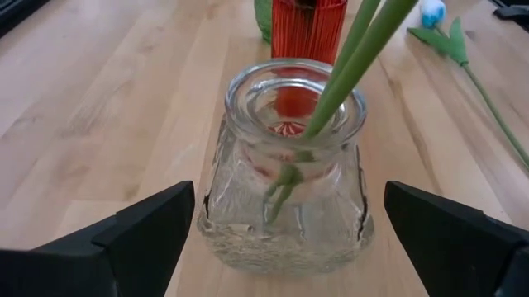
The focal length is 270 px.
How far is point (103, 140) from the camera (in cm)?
25.0
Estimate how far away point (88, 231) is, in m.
0.07
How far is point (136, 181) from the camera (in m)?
0.22
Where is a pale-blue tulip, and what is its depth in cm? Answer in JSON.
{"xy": [431, 12], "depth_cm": 36.1}
